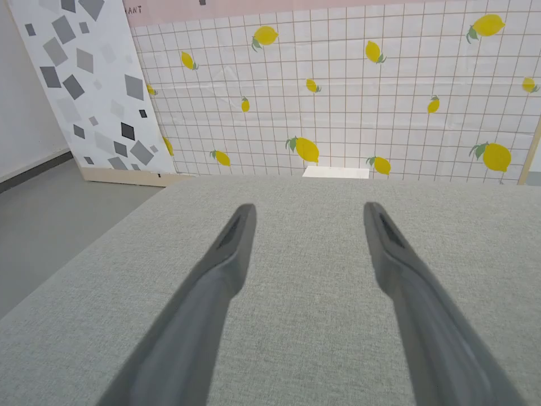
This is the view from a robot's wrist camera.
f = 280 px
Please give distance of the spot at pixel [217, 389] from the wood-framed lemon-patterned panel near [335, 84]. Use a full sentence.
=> distance from the spot at pixel [217, 389] to the wood-framed lemon-patterned panel near [335, 84] is roughly 833 mm
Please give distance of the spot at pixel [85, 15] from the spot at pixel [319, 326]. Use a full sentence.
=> distance from the spot at pixel [85, 15] to the spot at pixel [319, 326] is roughly 1252 mm
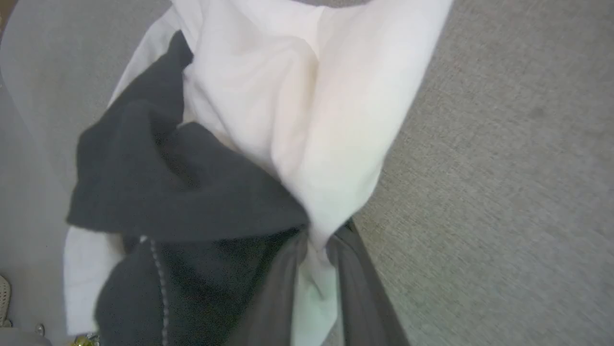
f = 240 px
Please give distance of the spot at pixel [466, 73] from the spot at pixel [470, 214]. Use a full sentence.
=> distance from the spot at pixel [466, 73] to the spot at pixel [470, 214] is roughly 69 mm
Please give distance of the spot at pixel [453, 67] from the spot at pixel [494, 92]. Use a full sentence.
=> distance from the spot at pixel [453, 67] to the spot at pixel [494, 92] is roughly 23 mm
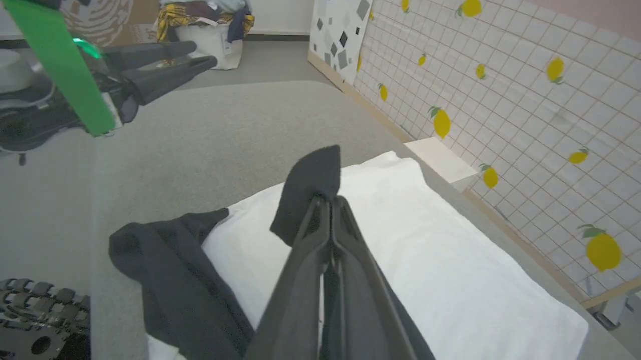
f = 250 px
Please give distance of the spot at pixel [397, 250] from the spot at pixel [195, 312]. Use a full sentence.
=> distance from the spot at pixel [397, 250] to the spot at pixel [195, 312] is roughly 222 mm
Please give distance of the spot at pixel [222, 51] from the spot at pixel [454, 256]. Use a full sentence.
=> distance from the spot at pixel [222, 51] to the spot at pixel [454, 256] is roughly 1647 mm
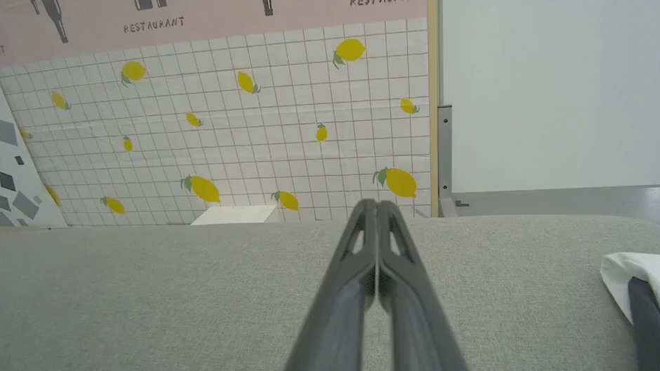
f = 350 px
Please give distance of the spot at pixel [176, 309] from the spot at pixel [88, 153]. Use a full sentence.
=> distance from the spot at pixel [176, 309] to the spot at pixel [88, 153] is roughly 1028 mm
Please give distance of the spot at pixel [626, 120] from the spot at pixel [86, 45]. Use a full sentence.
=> distance from the spot at pixel [626, 120] to the spot at pixel [86, 45] is roughly 1564 mm
